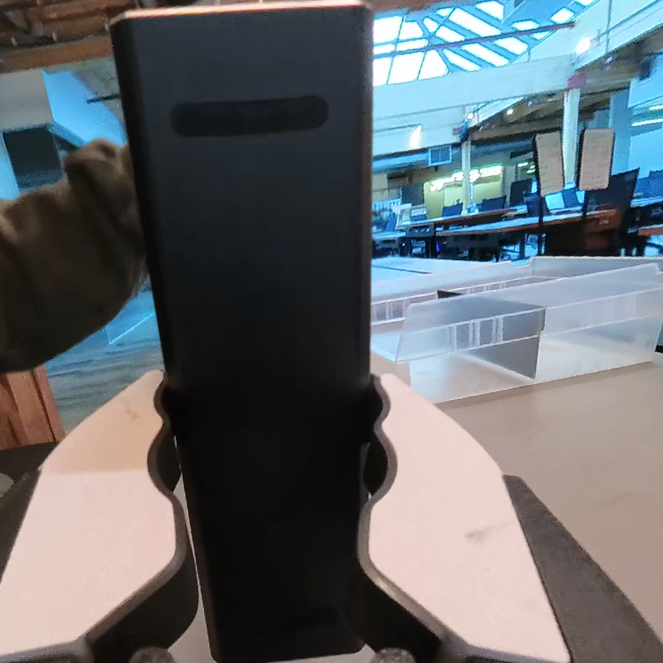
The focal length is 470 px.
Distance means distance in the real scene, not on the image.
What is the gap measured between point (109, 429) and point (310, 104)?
77 mm

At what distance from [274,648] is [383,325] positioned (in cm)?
53.7

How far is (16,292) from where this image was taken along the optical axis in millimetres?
372

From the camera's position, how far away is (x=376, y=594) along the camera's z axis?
66 millimetres

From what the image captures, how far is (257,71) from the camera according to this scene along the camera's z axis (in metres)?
0.10

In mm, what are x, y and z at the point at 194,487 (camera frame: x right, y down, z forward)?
(-36, 41, 113)

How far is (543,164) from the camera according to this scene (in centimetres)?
295.9

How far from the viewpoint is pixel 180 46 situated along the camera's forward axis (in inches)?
3.60

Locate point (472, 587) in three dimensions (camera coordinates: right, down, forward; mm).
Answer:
(21, 39, 68)

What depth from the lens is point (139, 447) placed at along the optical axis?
8.9 centimetres

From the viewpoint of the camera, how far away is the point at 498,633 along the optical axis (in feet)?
0.20

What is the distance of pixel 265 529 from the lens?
0.385ft

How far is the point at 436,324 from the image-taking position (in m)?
0.44

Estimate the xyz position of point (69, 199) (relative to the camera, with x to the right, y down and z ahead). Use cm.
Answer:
(-22.0, -10.6, 38.3)
